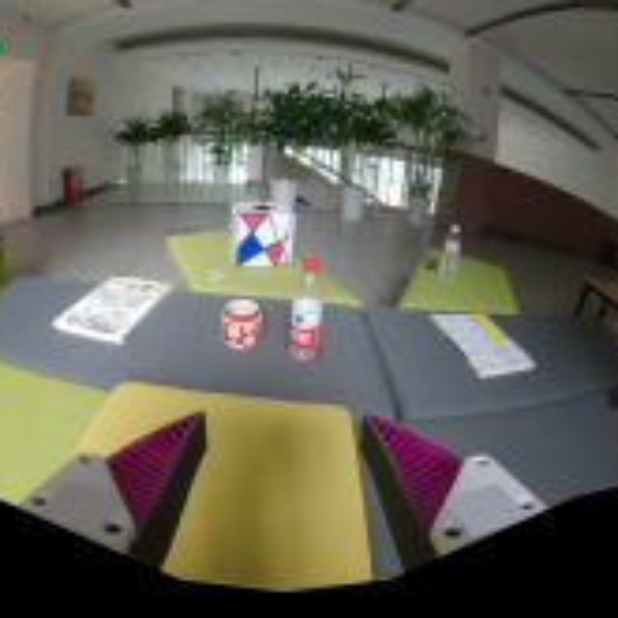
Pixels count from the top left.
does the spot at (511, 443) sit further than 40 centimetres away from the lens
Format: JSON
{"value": true}
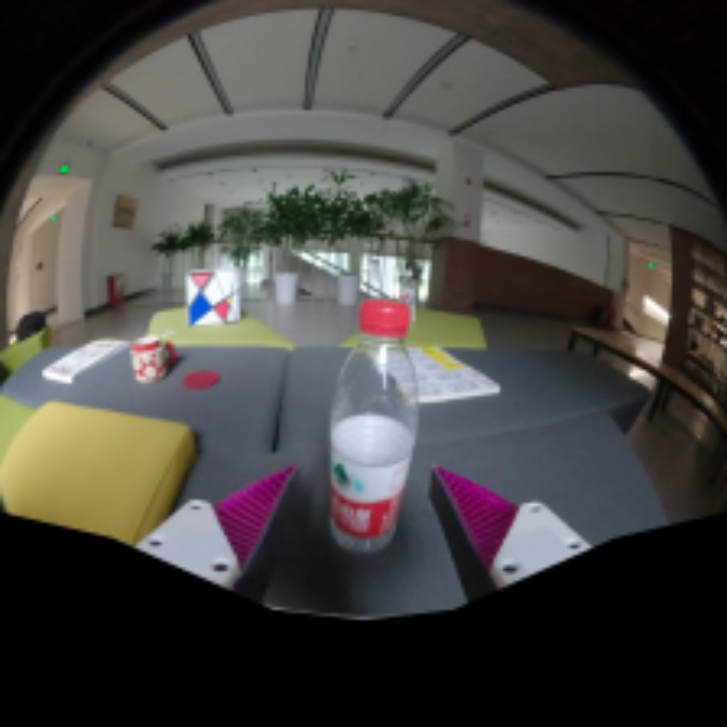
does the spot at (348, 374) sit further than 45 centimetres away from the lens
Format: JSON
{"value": false}
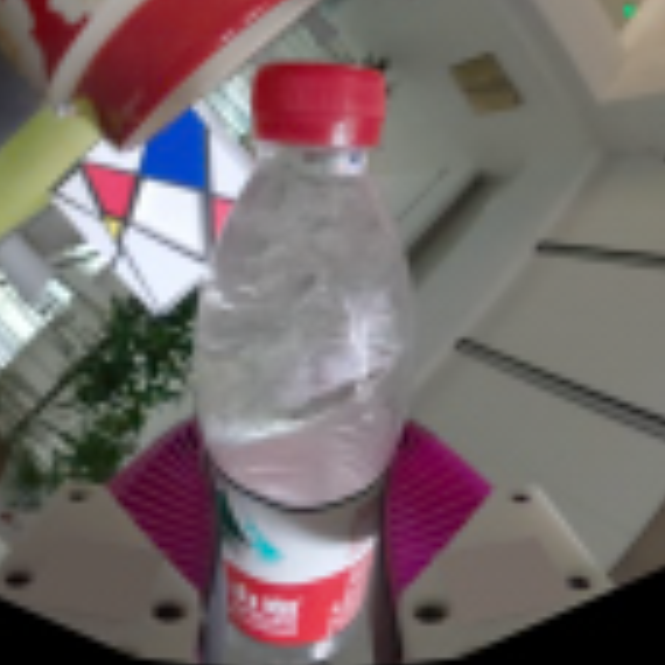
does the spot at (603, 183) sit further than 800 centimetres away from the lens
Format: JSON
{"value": false}
